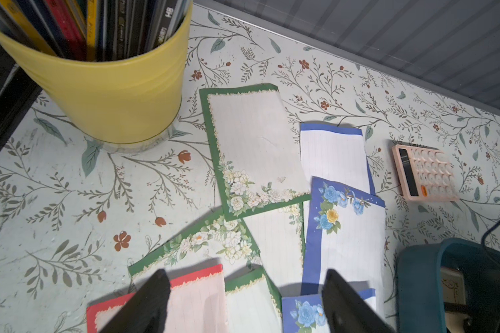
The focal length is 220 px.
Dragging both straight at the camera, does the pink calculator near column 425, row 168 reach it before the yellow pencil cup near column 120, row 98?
no

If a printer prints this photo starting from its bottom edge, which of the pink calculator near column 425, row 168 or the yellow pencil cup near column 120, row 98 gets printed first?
the pink calculator

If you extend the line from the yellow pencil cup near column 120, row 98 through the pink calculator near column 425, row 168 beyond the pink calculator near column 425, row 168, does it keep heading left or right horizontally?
right

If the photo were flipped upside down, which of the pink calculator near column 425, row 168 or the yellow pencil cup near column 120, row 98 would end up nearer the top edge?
the pink calculator

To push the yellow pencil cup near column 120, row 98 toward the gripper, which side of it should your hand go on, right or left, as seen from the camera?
left

